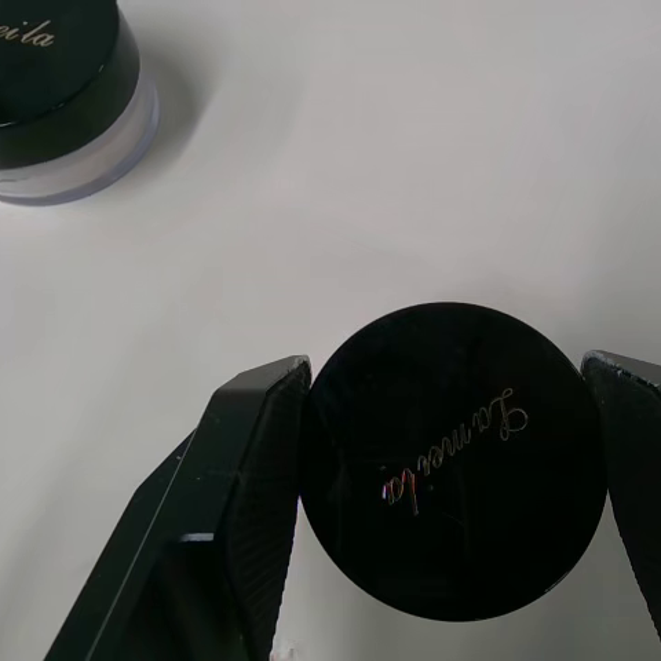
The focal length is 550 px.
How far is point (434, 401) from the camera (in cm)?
8.1
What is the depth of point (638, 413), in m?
0.07
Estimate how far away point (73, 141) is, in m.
0.12
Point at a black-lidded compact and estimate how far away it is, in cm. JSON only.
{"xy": [59, 106], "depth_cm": 11.5}
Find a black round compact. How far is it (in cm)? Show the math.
Position in the image: (455, 474)
Edges: (300, 462), (602, 462)
Size in the image = 602 - 300 = 302 px
True size: about 4.5 cm
Distance from the camera = focal length * true size / size in the image = 550 * 4.5 / 302 = 8.2 cm
